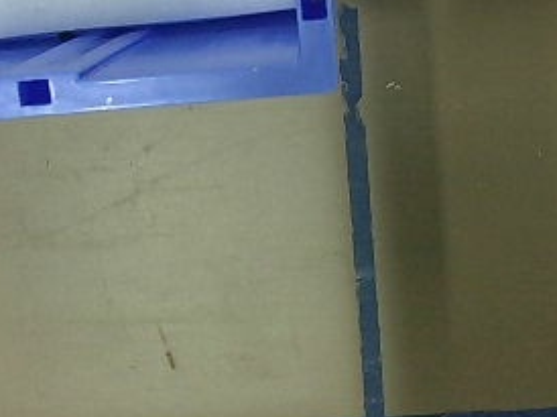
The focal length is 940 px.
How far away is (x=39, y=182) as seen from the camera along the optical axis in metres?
0.47

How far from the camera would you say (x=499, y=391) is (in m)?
0.48

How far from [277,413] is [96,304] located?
0.11 meters

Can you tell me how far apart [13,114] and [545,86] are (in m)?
0.25

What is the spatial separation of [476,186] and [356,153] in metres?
0.06

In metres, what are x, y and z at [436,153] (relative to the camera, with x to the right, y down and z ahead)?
(0.076, -0.027, 0.452)

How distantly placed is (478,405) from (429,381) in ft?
0.09

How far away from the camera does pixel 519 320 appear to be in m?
0.47

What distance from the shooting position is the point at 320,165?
0.46 metres

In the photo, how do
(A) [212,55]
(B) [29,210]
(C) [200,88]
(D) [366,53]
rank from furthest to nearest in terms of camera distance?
(B) [29,210]
(D) [366,53]
(A) [212,55]
(C) [200,88]

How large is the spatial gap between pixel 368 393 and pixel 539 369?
0.287 ft

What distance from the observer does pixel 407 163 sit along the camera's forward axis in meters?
0.45

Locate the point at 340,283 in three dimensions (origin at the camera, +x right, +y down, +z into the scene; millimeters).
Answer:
(31, 37, 474)

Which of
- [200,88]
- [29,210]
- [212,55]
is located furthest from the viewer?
[29,210]

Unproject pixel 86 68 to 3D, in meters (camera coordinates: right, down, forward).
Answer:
(-0.066, -0.048, 0.323)

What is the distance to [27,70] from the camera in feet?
1.08

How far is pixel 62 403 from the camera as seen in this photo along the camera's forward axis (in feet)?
1.65

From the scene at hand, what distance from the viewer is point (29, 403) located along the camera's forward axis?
0.51 meters

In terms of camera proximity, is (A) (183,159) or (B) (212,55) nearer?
(B) (212,55)

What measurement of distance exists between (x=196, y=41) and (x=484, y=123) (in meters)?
0.15

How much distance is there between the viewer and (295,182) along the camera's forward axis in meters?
0.46

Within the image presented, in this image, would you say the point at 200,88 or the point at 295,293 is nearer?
the point at 200,88
